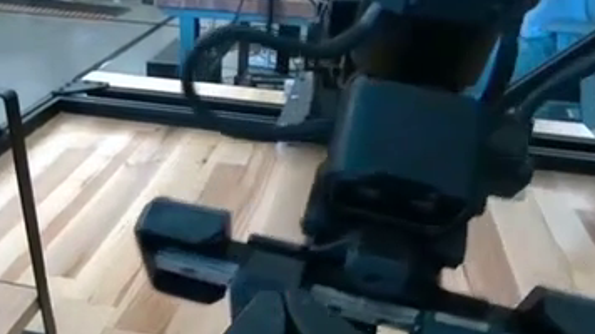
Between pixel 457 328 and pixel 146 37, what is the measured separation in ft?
12.79

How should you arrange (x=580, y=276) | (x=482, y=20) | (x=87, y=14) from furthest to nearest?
1. (x=87, y=14)
2. (x=580, y=276)
3. (x=482, y=20)

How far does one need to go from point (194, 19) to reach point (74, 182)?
1251 millimetres

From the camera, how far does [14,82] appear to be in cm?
310.4

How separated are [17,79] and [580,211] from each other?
3.30 meters

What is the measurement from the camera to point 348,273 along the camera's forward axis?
0.665 feet

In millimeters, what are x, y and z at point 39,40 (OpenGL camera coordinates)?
(-1905, 931, -3899)

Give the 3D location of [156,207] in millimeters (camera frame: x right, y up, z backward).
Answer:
(-54, -16, -203)

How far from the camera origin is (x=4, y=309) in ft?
1.02

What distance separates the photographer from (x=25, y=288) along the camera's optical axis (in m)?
0.33

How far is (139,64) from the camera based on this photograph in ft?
11.69

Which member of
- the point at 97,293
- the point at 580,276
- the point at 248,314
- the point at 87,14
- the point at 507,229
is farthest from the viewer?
the point at 87,14

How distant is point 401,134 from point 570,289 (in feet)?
1.22

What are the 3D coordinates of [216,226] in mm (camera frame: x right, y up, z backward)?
(-31, -23, -202)

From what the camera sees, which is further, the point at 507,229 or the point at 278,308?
the point at 507,229

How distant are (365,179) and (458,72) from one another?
6.4cm

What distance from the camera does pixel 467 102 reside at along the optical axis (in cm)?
17.3

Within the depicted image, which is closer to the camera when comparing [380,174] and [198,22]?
[380,174]

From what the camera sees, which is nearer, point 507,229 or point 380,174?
point 380,174

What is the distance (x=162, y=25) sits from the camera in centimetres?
422.9

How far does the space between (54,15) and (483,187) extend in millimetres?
5042

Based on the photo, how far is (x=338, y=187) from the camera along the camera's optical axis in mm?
184

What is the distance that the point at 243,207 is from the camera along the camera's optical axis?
21.32 inches
